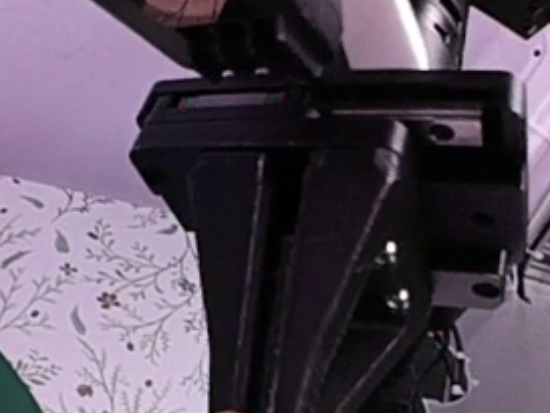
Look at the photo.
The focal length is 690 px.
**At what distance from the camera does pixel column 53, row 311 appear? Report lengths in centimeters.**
50.7 centimeters

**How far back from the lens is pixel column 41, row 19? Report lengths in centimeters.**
60.4 centimeters

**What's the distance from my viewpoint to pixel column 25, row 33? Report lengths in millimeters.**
609 millimeters

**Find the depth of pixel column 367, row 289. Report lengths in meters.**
0.167 meters

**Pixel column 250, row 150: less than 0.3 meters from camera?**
yes

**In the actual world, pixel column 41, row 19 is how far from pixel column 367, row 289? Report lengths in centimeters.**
53.6 centimeters

